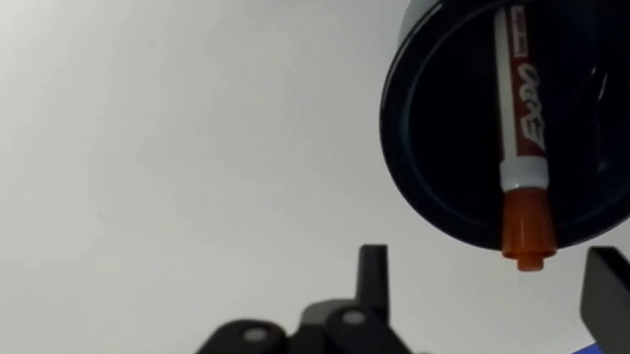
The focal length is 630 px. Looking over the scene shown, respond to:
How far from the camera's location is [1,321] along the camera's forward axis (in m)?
0.413

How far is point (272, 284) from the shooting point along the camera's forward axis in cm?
36.9

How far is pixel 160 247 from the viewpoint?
367 millimetres

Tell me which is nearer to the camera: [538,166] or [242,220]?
[538,166]

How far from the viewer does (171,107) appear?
1.055ft

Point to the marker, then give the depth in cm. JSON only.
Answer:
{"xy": [524, 129], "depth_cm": 22.4}

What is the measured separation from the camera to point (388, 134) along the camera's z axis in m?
0.211

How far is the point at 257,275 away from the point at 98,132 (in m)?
0.116

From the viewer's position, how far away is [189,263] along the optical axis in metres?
0.369

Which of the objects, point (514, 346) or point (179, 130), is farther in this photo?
point (514, 346)

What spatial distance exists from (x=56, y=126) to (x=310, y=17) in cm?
14.6

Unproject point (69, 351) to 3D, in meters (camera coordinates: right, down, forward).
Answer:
(-0.159, 0.114, 0.418)

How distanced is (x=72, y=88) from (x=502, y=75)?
8.26 inches

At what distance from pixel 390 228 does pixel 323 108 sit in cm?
7.7

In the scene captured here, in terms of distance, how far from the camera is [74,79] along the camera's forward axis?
1.056 feet

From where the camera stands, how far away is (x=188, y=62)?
1.015 ft

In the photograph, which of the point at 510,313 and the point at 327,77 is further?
the point at 510,313

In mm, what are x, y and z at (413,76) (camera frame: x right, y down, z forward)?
(31, -31, 197)
